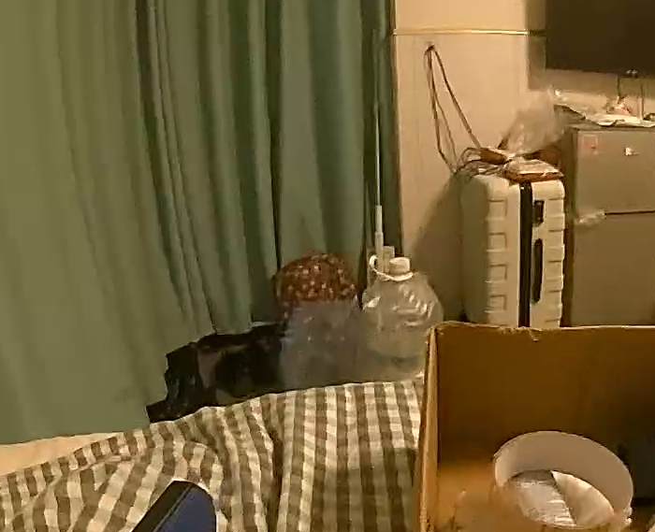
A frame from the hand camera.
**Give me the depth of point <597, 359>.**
0.37 metres

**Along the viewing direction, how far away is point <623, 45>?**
1.91 metres

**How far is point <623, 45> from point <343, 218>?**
1.31 metres

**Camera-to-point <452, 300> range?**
2.25 metres

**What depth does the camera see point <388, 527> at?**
0.35 metres

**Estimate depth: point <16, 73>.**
1.05 metres

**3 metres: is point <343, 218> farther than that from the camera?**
no

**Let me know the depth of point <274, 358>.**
2.04 metres

